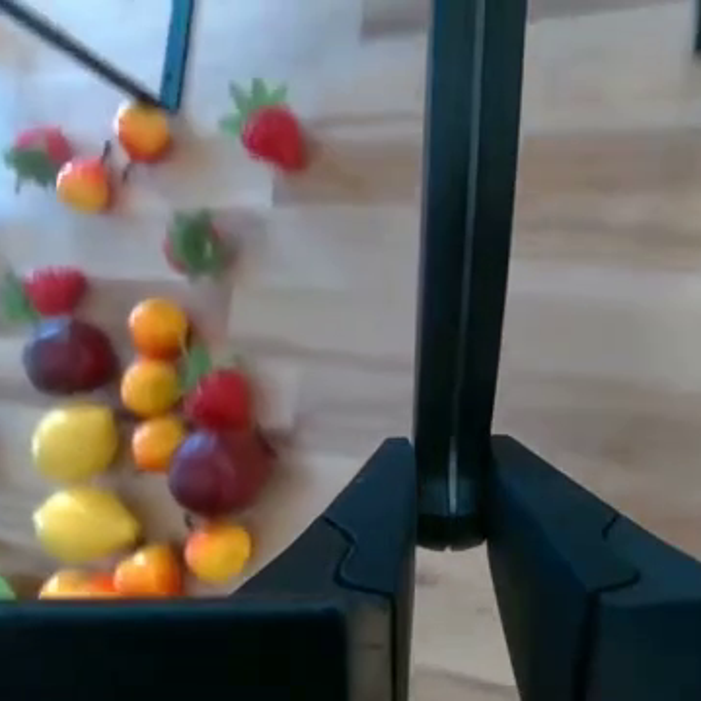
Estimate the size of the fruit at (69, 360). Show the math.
Actual span ~ 4.4 cm
Endpoints: (64, 317), (74, 393)
Apparent span = sqrt((74 - 64)**2 + (393 - 317)**2) = 77 px
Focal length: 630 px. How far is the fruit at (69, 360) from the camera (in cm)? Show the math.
Distance = focal length * actual span / apparent span = 630 * 4.4 / 77 = 36.0 cm
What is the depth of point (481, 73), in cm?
8.6
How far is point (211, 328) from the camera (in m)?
0.361
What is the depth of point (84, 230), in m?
0.409
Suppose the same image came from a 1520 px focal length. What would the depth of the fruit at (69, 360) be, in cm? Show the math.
Distance = focal length * actual span / apparent span = 1520 * 4.4 / 77 = 86.9 cm
